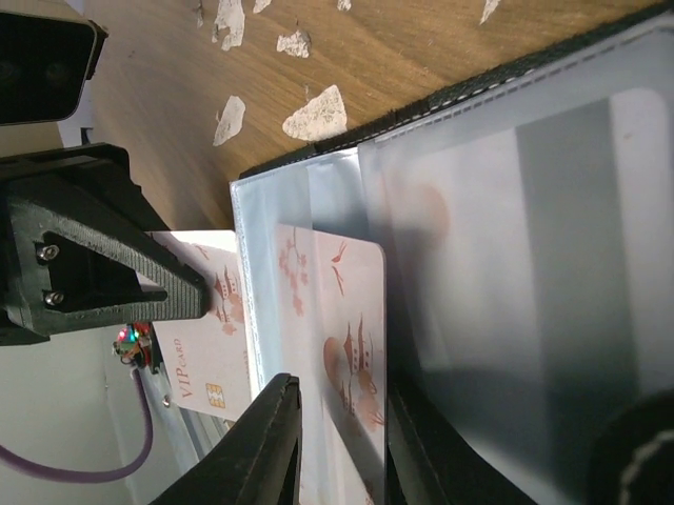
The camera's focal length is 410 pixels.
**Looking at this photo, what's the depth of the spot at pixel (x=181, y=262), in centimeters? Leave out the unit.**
15.9

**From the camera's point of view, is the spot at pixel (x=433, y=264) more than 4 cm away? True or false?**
true

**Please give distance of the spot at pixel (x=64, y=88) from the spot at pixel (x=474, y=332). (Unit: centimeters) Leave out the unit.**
17.1

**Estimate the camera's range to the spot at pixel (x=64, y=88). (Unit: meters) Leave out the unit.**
0.156

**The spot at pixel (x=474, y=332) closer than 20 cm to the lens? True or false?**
true

